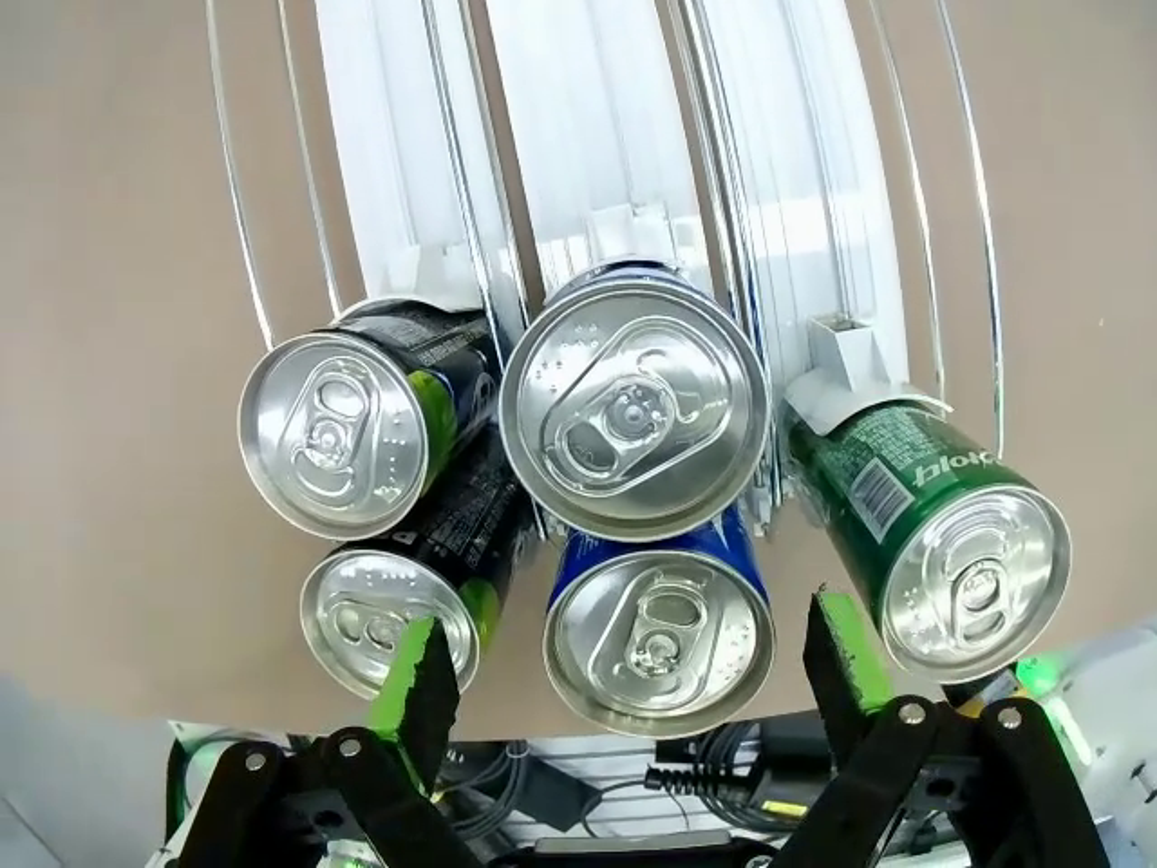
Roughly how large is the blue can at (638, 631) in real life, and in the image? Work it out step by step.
True span ≈ 5.0 cm
Edge pixels: (545, 647), (769, 611)
Span in pixels = sqrt((769 - 545)^2 + (647 - 611)^2) = 227 px
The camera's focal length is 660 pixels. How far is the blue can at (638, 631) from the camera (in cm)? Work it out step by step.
Depth = focal length * true span / span in pixels = 660 * 5.0 / 227 = 14.5 cm
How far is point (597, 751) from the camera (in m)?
0.510
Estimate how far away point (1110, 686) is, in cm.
39.2
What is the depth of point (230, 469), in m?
0.297
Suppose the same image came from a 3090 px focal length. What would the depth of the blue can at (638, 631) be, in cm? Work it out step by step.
Depth = focal length * true span / span in pixels = 3090 * 5.0 / 227 = 68.1 cm
